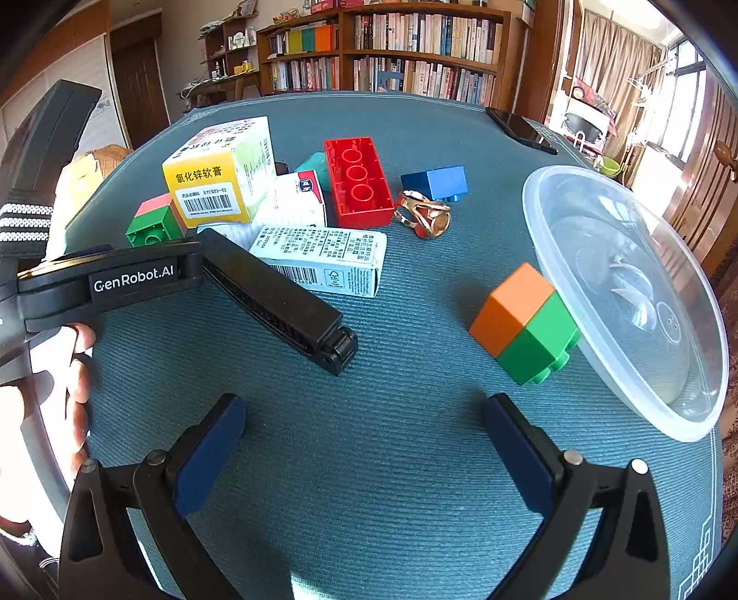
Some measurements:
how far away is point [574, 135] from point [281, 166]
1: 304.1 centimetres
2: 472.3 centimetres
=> 1
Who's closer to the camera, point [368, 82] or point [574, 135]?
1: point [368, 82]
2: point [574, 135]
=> 1
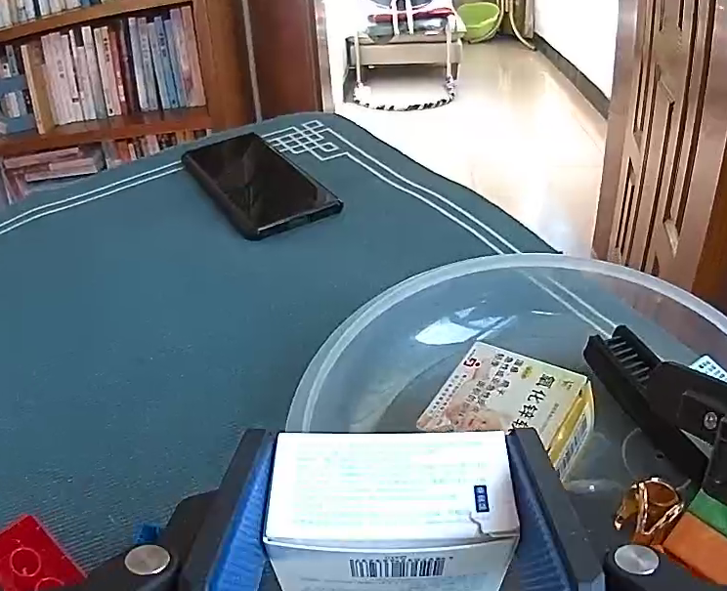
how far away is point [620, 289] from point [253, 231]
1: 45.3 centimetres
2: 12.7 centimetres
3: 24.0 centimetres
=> 3
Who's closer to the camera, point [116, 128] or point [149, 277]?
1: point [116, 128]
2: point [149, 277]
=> 2
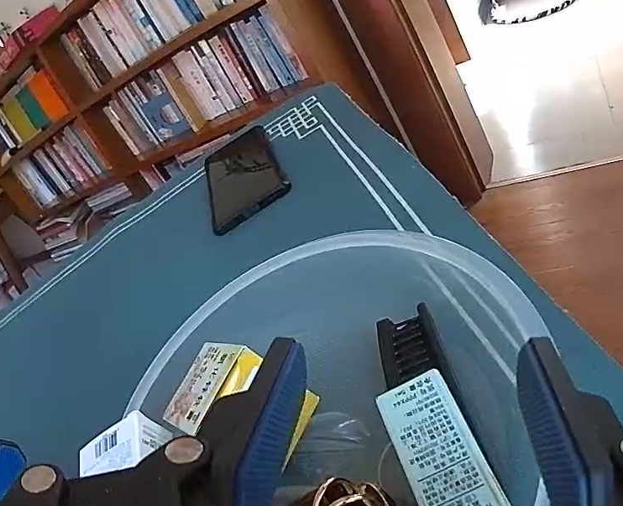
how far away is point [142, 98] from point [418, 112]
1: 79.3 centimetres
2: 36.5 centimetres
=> 1
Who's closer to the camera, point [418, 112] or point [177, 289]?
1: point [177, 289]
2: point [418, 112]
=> 1
